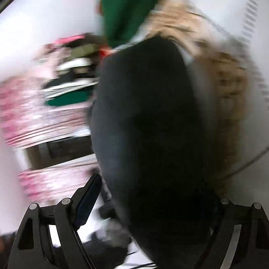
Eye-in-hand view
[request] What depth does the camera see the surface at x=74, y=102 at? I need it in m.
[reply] 1.51m
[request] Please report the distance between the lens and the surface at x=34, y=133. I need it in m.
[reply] 1.83m
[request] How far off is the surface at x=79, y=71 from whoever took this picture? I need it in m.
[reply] 1.36m
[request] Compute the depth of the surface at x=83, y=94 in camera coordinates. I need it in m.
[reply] 1.52m
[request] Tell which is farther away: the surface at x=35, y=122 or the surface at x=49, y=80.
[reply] The surface at x=35, y=122
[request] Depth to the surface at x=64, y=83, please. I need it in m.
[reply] 1.33m
